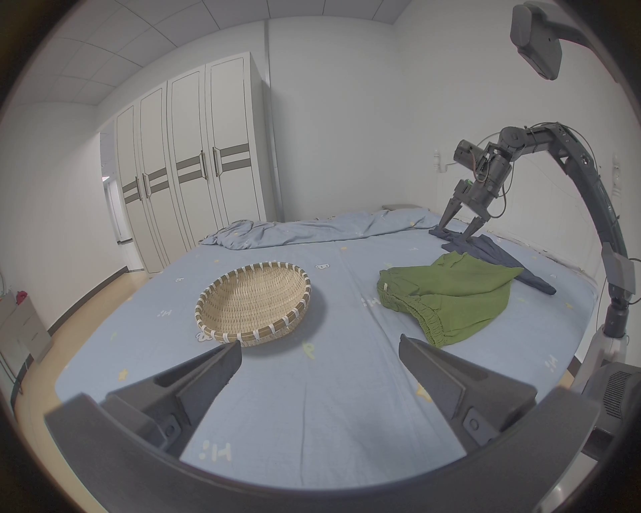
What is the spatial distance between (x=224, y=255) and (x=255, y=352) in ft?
2.16

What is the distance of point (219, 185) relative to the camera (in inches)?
47.79

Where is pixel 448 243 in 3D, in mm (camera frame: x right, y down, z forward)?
(609, -61, 708)

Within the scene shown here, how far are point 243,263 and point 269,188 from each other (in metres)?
1.09

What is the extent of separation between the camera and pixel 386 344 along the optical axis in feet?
0.98

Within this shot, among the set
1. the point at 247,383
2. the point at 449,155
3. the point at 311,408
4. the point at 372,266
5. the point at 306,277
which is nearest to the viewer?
the point at 311,408

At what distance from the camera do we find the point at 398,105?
1.46 metres

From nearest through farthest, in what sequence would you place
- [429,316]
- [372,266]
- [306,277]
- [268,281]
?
[429,316] < [306,277] < [268,281] < [372,266]

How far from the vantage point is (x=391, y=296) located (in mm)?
378

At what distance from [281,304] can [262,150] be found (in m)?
1.46

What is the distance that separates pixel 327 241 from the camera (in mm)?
878

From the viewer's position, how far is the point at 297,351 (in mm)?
305

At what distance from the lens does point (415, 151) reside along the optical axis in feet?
5.06

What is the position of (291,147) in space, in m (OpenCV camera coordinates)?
(-0.297, -1.127, 1.594)

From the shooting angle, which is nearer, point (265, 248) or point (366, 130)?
point (265, 248)

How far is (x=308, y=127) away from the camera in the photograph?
5.013 ft

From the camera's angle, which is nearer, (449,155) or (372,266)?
(372,266)

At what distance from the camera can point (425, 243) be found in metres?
0.76

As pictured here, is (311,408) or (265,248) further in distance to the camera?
(265,248)

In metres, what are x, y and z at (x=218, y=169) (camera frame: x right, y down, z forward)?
(-0.808, -0.689, 1.163)

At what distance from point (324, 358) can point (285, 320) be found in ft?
0.33

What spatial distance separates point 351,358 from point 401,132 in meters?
2.24

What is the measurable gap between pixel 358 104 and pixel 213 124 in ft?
4.72
